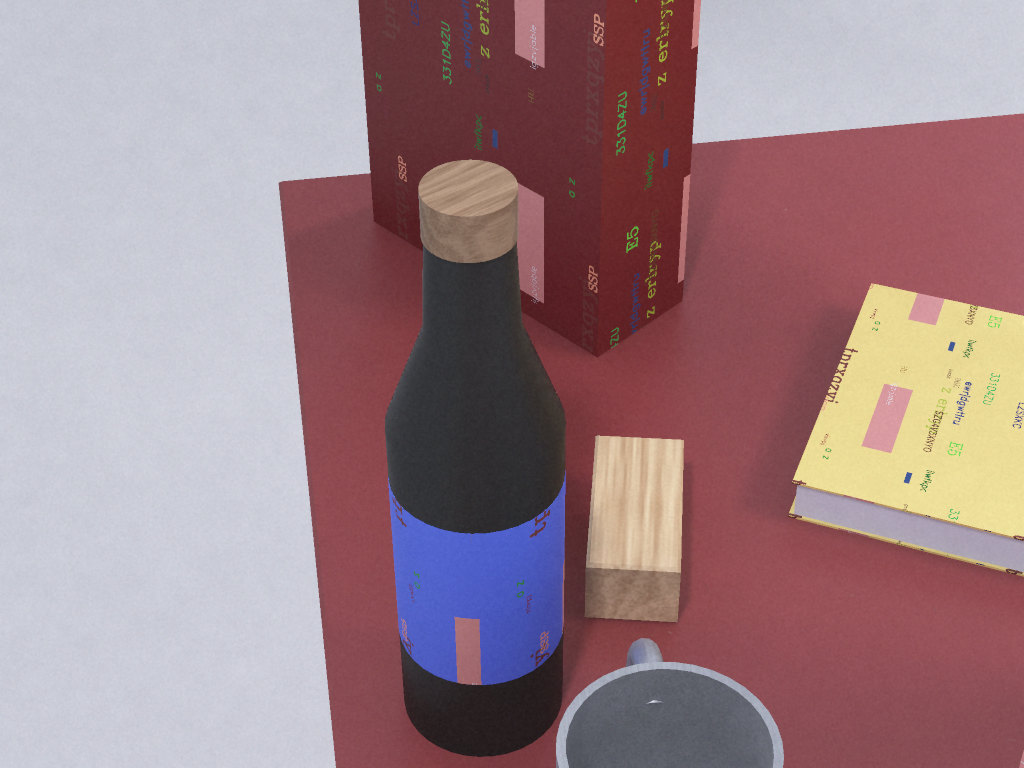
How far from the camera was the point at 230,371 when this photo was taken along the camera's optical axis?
2086 millimetres

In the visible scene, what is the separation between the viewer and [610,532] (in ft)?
2.421

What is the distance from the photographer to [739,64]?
101.20 inches

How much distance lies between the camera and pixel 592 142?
796 mm

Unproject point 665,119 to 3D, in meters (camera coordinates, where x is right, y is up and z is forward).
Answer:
(0.066, 0.114, 0.817)

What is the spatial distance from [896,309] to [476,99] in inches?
8.37

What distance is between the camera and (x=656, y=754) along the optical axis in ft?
2.040

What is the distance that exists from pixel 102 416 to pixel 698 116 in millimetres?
900

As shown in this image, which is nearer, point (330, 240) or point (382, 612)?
point (382, 612)

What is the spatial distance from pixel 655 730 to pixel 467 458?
0.108m

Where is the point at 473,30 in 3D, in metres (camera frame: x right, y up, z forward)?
(-0.017, 0.153, 0.818)

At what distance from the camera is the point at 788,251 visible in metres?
0.928

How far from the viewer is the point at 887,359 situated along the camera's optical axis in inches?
32.81

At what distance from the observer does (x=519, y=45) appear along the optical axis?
0.800 metres

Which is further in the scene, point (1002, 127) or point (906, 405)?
point (1002, 127)

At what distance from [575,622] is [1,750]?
108.4 centimetres

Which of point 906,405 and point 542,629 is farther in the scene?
point 906,405
